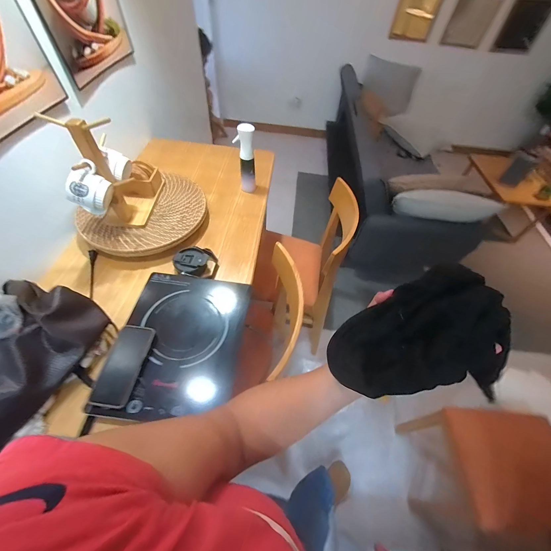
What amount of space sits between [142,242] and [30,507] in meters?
0.713

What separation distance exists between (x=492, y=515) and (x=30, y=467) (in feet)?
3.686

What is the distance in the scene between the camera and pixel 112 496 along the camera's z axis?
0.152 m

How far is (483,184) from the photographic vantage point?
6.070ft

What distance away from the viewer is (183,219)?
831mm

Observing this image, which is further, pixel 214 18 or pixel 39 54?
pixel 214 18

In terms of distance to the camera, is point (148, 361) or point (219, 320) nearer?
point (148, 361)

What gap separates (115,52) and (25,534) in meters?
1.230

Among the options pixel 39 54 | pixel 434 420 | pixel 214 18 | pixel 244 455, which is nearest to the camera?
pixel 244 455

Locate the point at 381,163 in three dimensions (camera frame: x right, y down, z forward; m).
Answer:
(0.714, -0.757, 1.732)

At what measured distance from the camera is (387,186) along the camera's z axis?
4.167ft

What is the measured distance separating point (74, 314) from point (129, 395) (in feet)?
0.686

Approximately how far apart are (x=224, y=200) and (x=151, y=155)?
0.398 meters

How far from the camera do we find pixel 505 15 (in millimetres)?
1753

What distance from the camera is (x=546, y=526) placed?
0.872m

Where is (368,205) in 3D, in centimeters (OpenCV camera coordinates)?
(46.4, -35.3, 128.6)

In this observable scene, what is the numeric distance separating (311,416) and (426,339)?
16.6 cm

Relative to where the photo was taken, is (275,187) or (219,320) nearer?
(219,320)

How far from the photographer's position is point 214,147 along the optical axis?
43.52 inches

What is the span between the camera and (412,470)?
1.060 meters

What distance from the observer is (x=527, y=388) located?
0.994 meters

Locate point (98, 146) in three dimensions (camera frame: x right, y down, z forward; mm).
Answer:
(-440, -321, 639)

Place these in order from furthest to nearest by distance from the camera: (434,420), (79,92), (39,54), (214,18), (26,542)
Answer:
(214,18) → (434,420) → (79,92) → (39,54) → (26,542)
